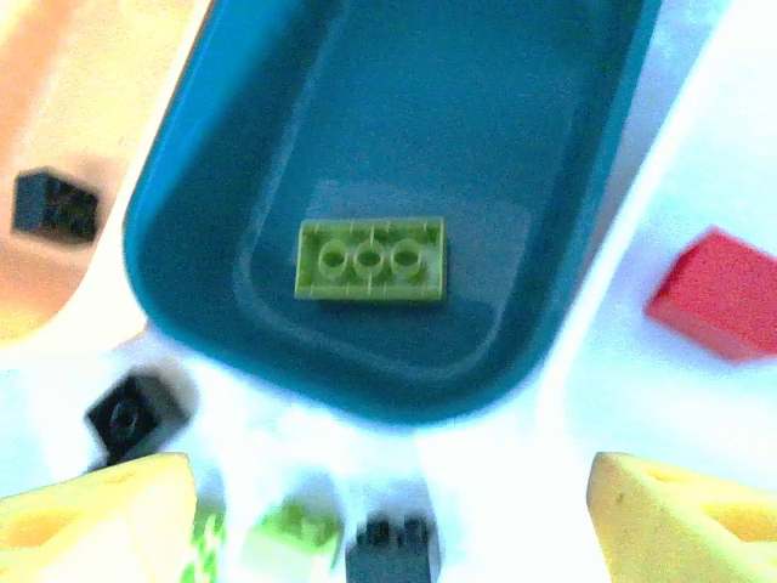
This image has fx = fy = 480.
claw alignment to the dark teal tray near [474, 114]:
Right 41 mm, then up 51 mm
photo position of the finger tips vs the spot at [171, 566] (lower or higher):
Higher
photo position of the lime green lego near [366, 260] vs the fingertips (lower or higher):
Higher
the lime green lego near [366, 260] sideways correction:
Left 10 mm
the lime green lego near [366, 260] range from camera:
208 mm
